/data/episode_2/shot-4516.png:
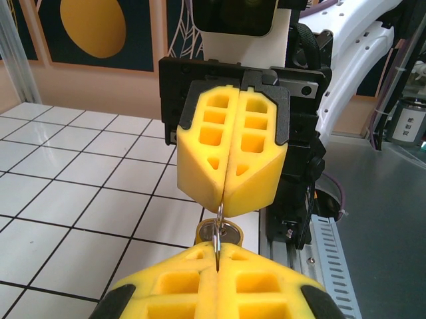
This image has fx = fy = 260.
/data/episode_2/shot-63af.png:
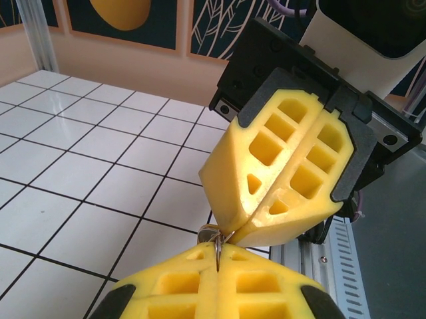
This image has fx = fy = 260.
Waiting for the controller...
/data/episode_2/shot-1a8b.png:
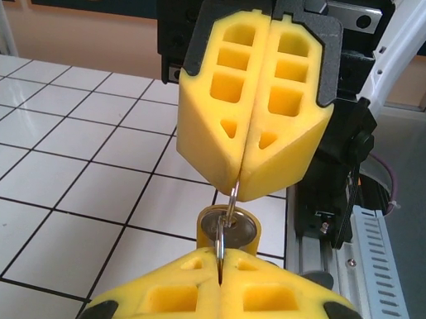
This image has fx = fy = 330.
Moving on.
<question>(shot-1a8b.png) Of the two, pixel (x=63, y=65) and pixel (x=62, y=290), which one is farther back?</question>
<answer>pixel (x=63, y=65)</answer>
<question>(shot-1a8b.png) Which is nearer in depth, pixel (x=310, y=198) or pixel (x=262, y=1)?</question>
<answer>pixel (x=262, y=1)</answer>
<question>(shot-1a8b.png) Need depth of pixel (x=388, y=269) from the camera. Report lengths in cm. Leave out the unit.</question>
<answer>38.9</answer>
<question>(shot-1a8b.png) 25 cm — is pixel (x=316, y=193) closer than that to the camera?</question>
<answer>Nope</answer>
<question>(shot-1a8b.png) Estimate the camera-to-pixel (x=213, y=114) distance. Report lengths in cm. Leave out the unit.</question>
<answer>9.8</answer>
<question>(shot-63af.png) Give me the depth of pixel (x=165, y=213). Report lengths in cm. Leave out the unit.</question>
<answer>41.6</answer>
